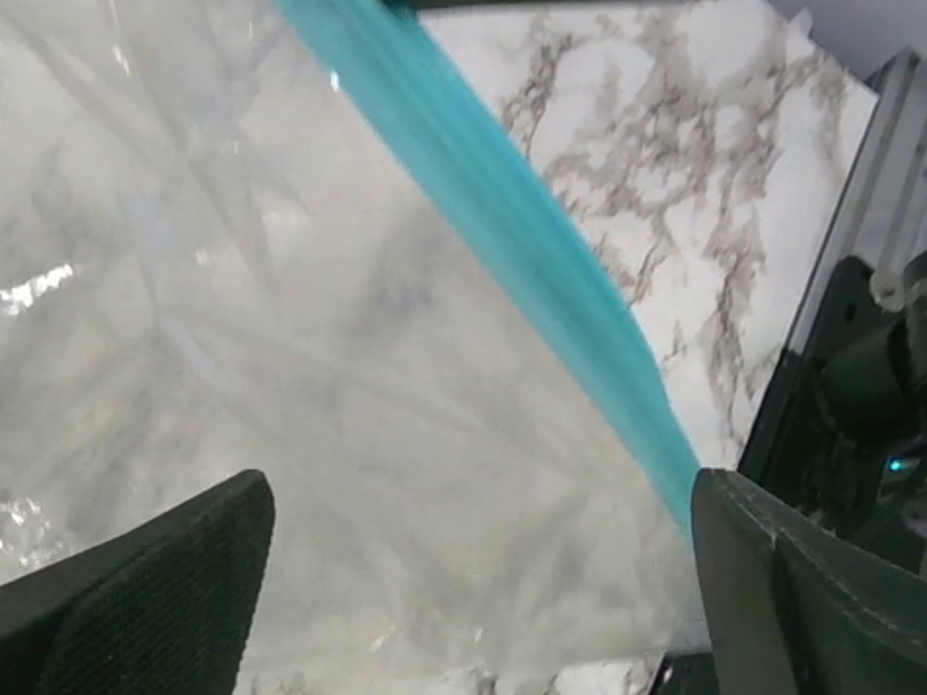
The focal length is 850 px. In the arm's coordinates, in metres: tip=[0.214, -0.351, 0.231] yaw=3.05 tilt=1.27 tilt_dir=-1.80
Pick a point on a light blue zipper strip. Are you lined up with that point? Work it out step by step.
Light blue zipper strip: at (367, 39)
Spot straight below the gripper: (278, 613)
Error right in the picture ≈ -0.033 m (as if seen from straight overhead; perspective puts the point's pixel right of the landing spot)
Error up in the picture ≈ 0.054 m
Picture right, in the arm's axes = (cos(yaw), sin(yaw)) = (cos(3.05), sin(3.05)) = (-0.996, 0.091)
Picture up, in the arm's axes = (-sin(yaw), cos(yaw)) = (-0.091, -0.996)
Move = error right × picture right + error up × picture up = -0.033 × (-0.996, 0.091) + 0.054 × (-0.091, -0.996) = (0.028, -0.057) m
Goal = tip + move = (0.214, -0.351) + (0.028, -0.057) = (0.242, -0.408) m
Distance to move = √(0.028² + (-0.057)²) = 0.064 m
Lined up (within 0.02 m)? 0.064 ≥ 0.02, so no
